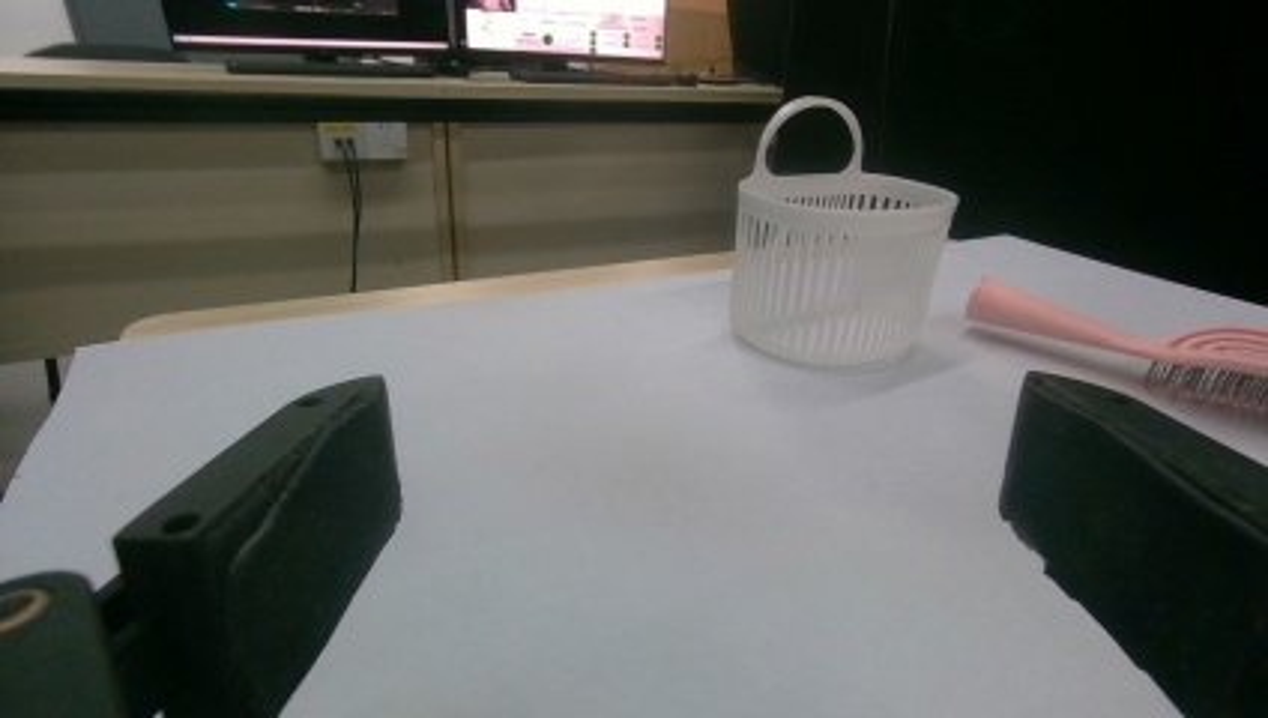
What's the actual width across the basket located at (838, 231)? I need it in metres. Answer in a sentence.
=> The width of the basket located at (838, 231) is 0.119 m.
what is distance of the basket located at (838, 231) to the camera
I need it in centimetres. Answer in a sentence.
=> The distance from the camera to the basket located at (838, 231) is 33.7 cm.
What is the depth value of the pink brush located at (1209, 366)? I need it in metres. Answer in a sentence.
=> The estimated depth of the pink brush located at (1209, 366) from the camera is 0.348 m.
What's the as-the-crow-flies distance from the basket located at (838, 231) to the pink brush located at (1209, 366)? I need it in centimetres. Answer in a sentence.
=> The direct distance between the basket located at (838, 231) and the pink brush located at (1209, 366) works out to 21.7 cm.
